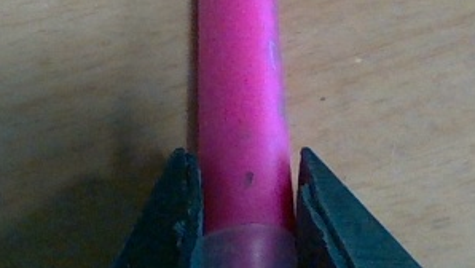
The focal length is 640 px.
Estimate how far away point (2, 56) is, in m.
0.123
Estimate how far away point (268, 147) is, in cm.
10.0
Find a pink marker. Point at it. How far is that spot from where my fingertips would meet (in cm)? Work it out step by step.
Where the fingertips would meet: pixel (239, 169), depth ≈ 10.2 cm
Pink marker: pixel (241, 101), depth ≈ 10.4 cm
Forward = object depth - fingertip depth = 10.4 - 10.2 = 0.2 cm
Right of the fingertips ≈ 0.0 cm
Down from the fingertips ≈ -1.1 cm
Distance = √(forward² + right² + down²) = √(0.2² + 0.0² + (-1.1)²) = 1.1 cm
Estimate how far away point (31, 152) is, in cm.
11.3
